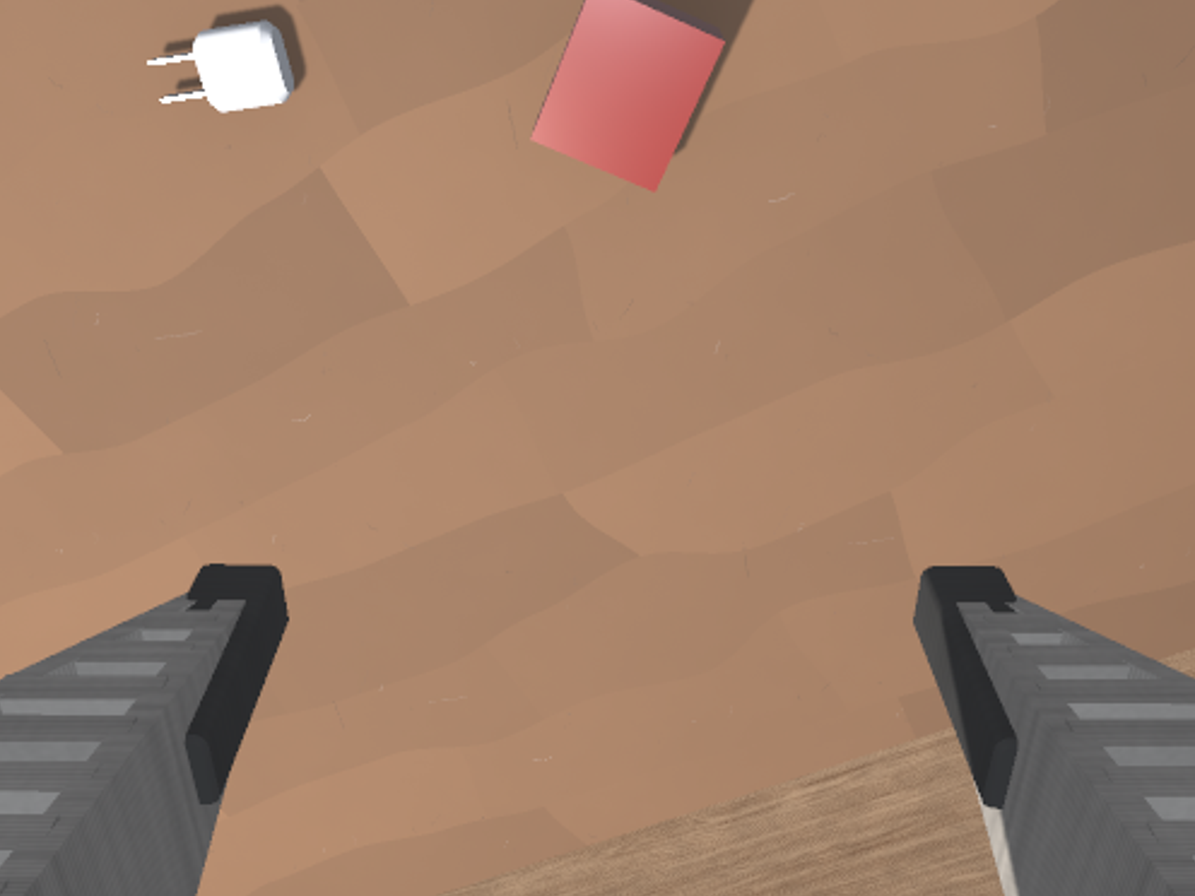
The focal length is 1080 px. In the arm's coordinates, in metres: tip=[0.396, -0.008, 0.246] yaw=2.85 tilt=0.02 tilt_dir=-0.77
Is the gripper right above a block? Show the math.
Block: at (627, 83)
Spot straight below the gripper: (618, 68)
Offset right in the picture ~ 0.002 m
Offset up in the picture ~ -0.005 m
Picture right, in the arm's axes = (cos(yaw), sin(yaw)) = (cos(2.85), sin(2.85)) = (-0.958, 0.287)
Picture up, in the arm's axes = (-sin(yaw), cos(yaw)) = (-0.287, -0.958)
Move = offset right * picture right + offset up * picture up = 0.002 * (-0.958, 0.287) + (-0.005) * (-0.287, -0.958) = (0.000, 0.005) m
New position = tip + move = (0.396, -0.008) + (0.000, 0.005) = (0.396, -0.003) m
Distance to move = sqrt(0.000**2 + 0.005**2) = 0.005 m
Lined up (within 0.02 m)? 0.005 < 0.02, so yes
